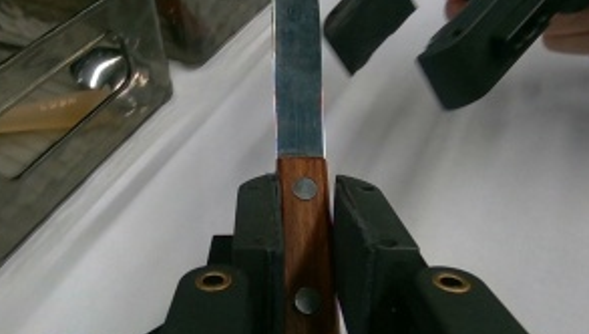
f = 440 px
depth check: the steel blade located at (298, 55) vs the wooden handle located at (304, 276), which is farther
steel blade
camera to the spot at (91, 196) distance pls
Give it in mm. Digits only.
213
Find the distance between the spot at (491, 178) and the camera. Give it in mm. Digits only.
234
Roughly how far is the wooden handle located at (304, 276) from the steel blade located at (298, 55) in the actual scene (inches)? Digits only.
2.4
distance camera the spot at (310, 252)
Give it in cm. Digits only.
9.2
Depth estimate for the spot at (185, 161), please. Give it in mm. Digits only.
232
